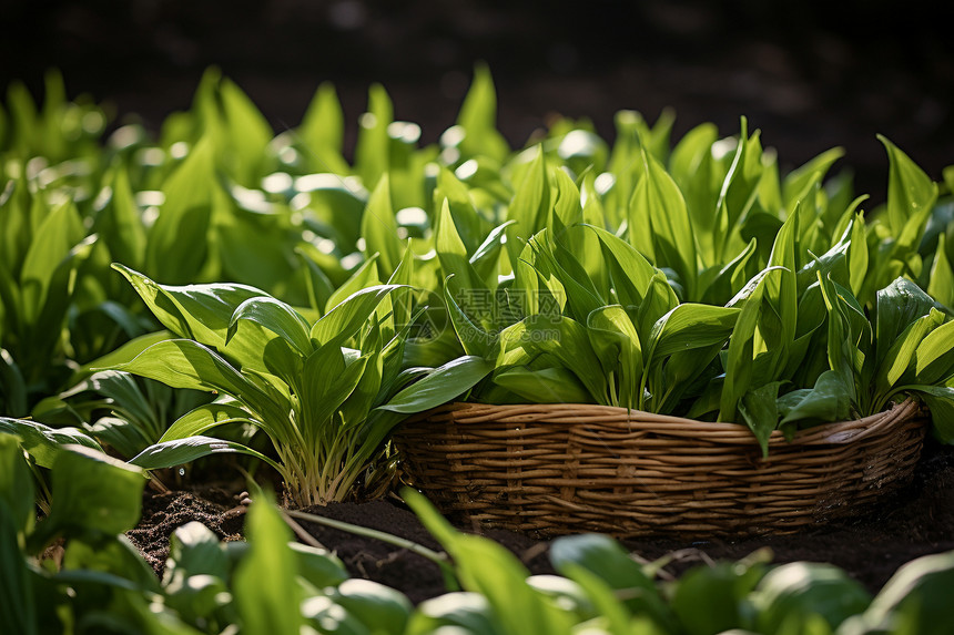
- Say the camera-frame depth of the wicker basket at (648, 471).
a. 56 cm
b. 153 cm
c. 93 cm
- c
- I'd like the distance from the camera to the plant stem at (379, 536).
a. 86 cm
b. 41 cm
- a
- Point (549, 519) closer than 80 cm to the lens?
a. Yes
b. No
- b
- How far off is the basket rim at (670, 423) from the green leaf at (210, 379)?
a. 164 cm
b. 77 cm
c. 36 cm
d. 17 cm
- c
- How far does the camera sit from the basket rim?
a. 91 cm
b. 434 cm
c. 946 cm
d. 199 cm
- a
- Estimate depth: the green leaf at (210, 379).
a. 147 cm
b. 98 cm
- b
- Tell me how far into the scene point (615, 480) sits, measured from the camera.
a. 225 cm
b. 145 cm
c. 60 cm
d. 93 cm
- d
